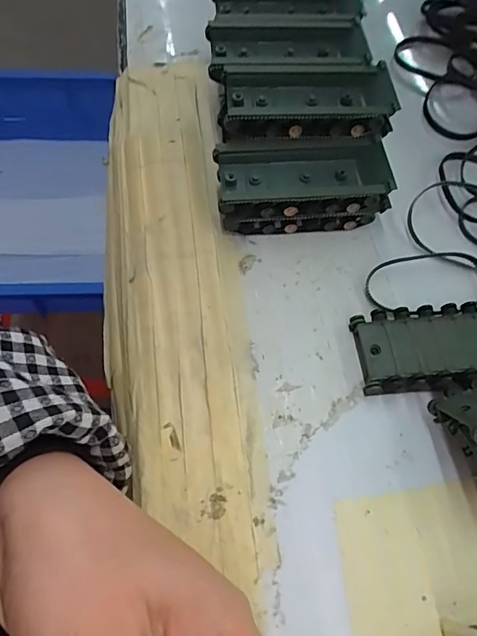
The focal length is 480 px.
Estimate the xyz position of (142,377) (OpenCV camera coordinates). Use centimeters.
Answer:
(-4.9, 3.0, 24.6)

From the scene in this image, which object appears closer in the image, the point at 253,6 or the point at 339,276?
the point at 339,276

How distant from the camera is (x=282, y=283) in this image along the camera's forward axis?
279 millimetres

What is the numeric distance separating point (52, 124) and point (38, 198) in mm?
147

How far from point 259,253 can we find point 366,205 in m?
0.067

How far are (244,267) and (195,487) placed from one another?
12.6 centimetres

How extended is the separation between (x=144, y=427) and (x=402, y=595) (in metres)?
0.138

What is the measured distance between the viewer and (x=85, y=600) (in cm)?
13.7

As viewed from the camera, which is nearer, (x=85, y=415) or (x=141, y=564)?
(x=141, y=564)

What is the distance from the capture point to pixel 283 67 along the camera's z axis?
297 mm

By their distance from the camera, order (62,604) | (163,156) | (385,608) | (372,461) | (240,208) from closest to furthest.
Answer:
(62,604), (385,608), (372,461), (240,208), (163,156)

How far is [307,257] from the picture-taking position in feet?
0.948

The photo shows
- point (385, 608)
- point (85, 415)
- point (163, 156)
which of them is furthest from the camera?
point (163, 156)

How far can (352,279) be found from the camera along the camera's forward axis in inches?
11.12

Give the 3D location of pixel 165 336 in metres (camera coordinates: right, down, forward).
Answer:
(-0.038, 0.010, 0.254)

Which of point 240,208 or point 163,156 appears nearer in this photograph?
point 240,208

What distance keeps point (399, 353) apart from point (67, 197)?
54.7cm

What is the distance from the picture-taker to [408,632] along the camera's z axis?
0.667 feet

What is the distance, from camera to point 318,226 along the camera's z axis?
0.295 meters

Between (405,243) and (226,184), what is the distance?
0.115m

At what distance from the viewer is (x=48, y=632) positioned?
0.435 ft

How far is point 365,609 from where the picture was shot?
0.206 metres

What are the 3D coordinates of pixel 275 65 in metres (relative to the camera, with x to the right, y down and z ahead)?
(0.023, -0.155, 0.296)
